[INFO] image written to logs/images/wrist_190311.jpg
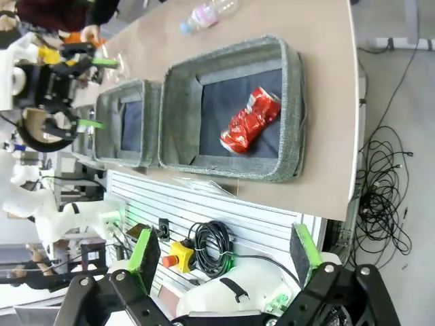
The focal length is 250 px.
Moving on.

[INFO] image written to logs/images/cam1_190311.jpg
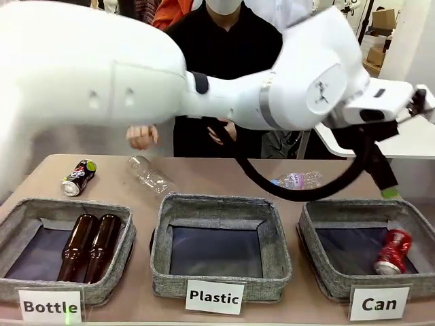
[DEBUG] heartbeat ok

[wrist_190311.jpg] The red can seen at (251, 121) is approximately 5 centimeters in width.
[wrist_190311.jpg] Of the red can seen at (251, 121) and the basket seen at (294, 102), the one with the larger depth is the red can.
